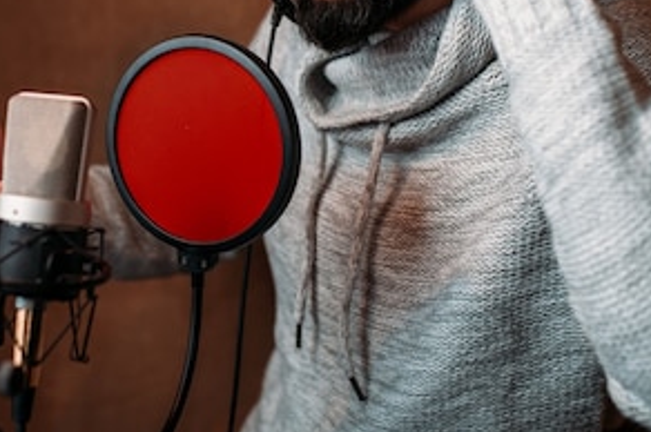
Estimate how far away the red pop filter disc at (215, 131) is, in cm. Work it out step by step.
Endpoints: (200, 35), (200, 254)
True size ≈ 20.9 cm
Size in pixels = 254 − 35 = 219 px
Focal length ≈ 1000 px
Distance from the camera = focal length × true size ÷ size in pixels = 1000 × 20.9 ÷ 219 = 95.4 cm
